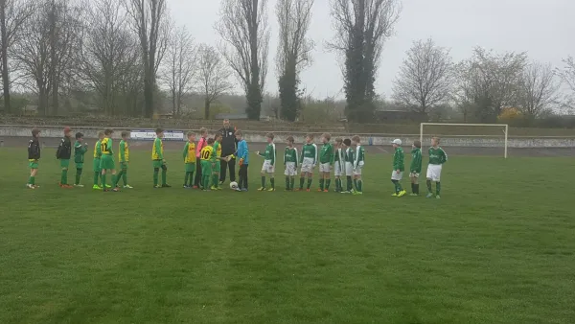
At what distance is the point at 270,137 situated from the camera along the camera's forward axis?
15.4 metres

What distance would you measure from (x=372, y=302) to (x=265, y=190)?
1042 cm

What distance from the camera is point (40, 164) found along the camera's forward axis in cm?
2303

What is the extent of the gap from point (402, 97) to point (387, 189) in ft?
150

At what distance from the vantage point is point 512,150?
139 ft

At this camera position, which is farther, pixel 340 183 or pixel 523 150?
pixel 523 150

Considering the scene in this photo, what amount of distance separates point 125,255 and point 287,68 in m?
47.8

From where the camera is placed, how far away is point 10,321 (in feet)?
15.5

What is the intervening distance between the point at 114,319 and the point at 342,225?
18.5ft

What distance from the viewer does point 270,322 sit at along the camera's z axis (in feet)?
16.0

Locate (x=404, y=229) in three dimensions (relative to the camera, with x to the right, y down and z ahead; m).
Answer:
(2.27, 1.30, 9.44)

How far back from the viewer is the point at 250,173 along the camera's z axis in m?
21.7

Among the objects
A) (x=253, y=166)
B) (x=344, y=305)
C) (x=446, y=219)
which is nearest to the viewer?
(x=344, y=305)

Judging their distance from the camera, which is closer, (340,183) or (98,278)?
(98,278)

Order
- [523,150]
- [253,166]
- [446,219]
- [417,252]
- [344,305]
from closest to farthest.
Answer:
[344,305], [417,252], [446,219], [253,166], [523,150]

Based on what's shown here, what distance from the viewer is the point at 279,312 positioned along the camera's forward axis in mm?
5113

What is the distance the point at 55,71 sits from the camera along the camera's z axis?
4788 centimetres

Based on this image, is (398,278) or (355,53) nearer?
(398,278)

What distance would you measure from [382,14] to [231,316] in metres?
50.9

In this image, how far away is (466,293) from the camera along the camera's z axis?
19.0 feet

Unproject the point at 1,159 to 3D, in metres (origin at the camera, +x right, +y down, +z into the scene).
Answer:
(-14.47, -0.12, 24.72)

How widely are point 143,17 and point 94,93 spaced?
9578 millimetres

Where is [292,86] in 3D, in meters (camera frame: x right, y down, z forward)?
(0.58, -8.21, 53.34)
